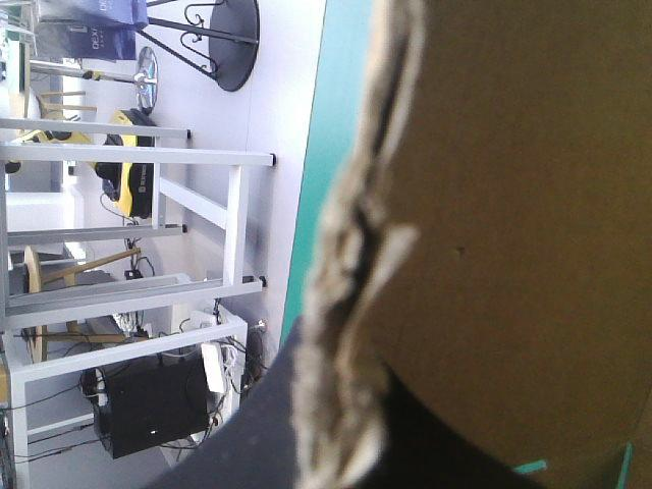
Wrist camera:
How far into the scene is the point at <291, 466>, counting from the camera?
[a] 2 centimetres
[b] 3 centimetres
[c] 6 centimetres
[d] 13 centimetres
[c] 6 centimetres
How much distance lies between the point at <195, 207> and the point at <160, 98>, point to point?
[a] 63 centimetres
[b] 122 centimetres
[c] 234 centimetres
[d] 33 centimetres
[b] 122 centimetres
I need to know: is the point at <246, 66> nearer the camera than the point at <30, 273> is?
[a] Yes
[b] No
[a] Yes
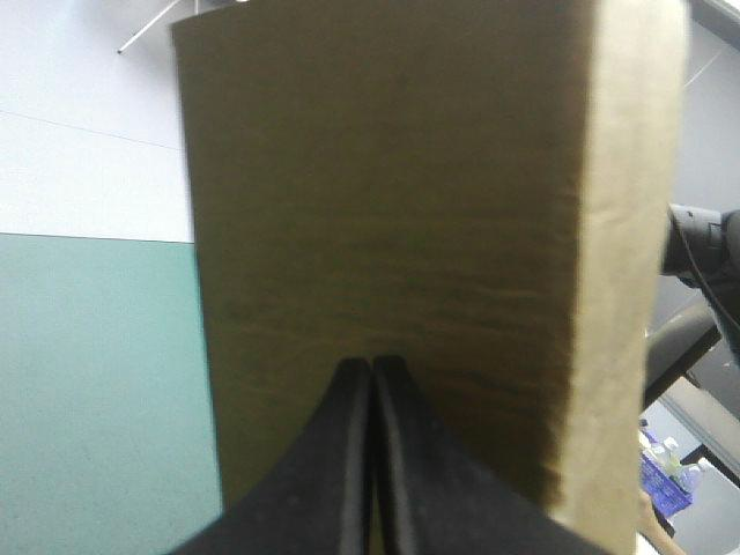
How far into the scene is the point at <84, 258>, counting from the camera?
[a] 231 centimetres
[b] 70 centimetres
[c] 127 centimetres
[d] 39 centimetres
[b] 70 centimetres
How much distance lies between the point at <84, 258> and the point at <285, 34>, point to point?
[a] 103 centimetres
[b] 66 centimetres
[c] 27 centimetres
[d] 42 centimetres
[b] 66 centimetres
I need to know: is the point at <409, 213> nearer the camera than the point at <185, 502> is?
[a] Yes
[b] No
[a] Yes
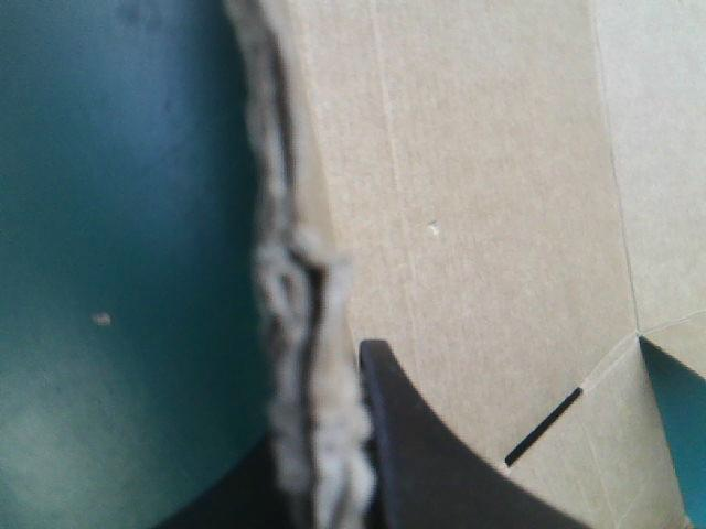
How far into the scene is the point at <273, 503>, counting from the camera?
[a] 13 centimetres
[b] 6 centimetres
[b] 6 centimetres
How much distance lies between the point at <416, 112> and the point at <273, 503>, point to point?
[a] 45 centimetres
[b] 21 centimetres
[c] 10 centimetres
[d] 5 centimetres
[b] 21 centimetres
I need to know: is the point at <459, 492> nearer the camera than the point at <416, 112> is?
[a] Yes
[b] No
[a] Yes
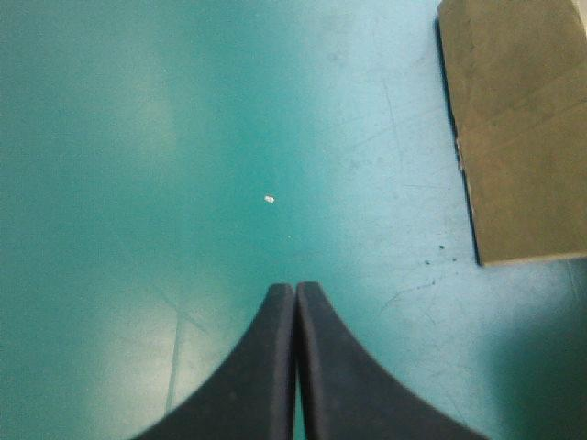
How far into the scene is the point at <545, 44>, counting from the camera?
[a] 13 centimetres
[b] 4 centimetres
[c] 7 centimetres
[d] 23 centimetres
[d] 23 centimetres
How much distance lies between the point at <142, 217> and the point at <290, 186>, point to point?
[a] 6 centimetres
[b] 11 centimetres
[b] 11 centimetres
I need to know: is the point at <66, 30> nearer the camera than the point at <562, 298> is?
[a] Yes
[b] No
[b] No
